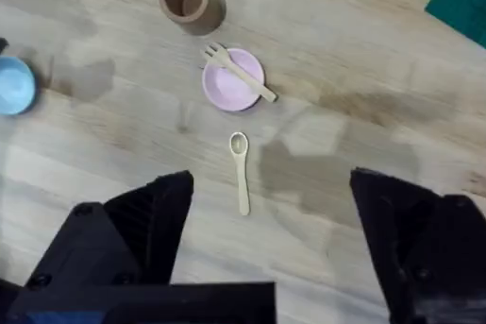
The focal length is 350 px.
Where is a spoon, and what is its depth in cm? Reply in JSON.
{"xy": [239, 140], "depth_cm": 45.6}
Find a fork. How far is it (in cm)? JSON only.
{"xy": [215, 54], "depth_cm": 43.7}
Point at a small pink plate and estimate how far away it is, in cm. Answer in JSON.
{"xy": [230, 93], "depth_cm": 44.5}
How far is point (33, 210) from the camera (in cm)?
49.2
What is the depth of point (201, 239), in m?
0.47
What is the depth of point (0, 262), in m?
0.50
